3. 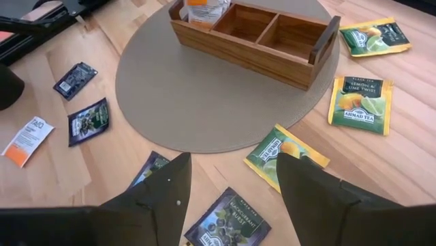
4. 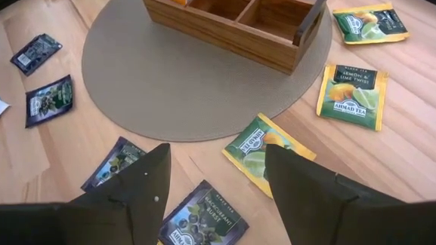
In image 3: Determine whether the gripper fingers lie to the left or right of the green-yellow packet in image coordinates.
left
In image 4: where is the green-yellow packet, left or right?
right
